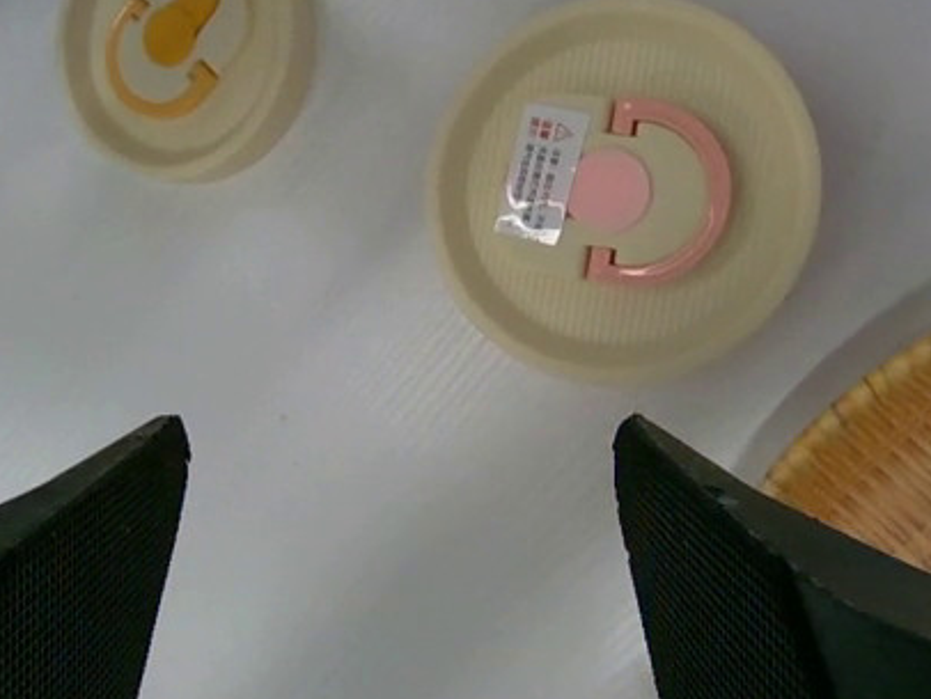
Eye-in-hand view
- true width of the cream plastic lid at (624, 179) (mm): 112
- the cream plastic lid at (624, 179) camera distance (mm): 259
